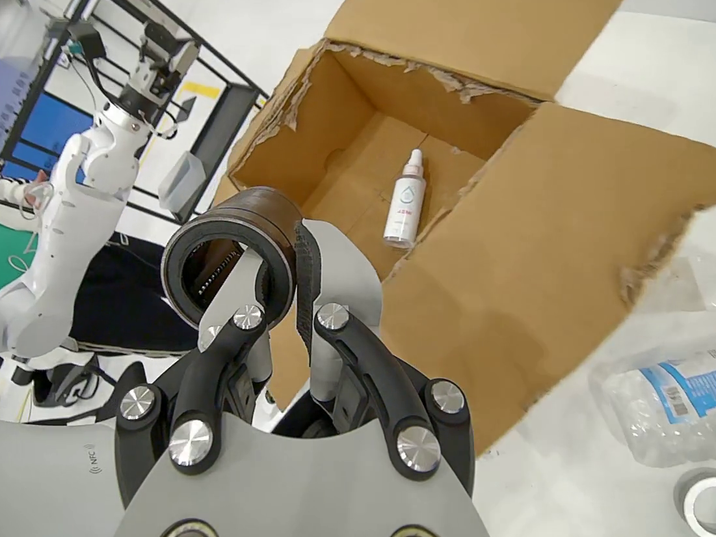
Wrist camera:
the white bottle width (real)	0.041 metres
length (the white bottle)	0.141 metres
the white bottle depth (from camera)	0.406 metres
